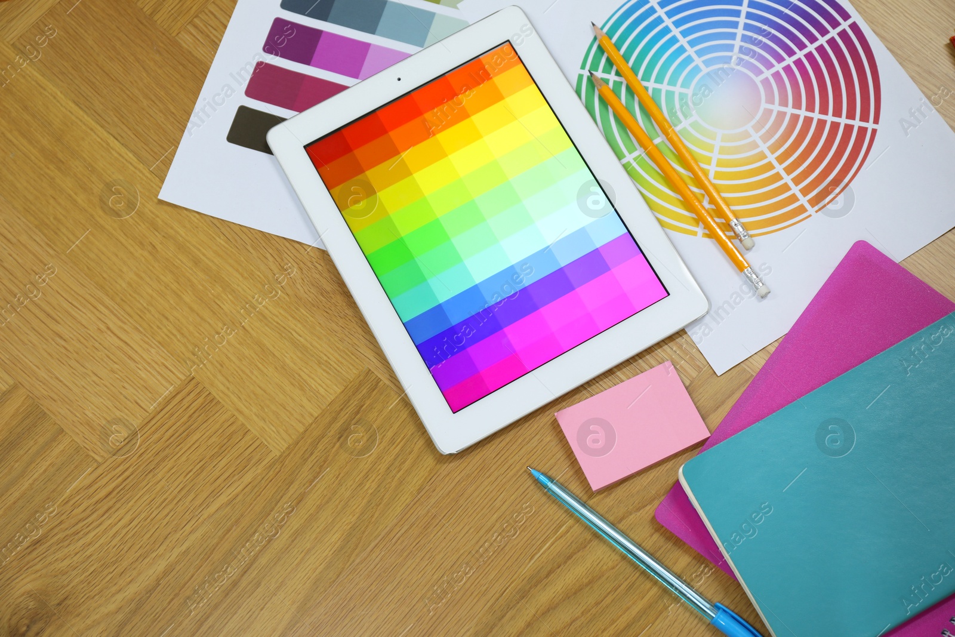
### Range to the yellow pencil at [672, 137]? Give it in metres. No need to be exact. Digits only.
0.48

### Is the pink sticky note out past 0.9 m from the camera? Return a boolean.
false

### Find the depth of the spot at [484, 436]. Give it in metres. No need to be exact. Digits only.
0.45

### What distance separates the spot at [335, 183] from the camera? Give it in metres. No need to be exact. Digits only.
0.46

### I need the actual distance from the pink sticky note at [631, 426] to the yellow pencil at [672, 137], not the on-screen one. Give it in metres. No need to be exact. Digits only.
0.19

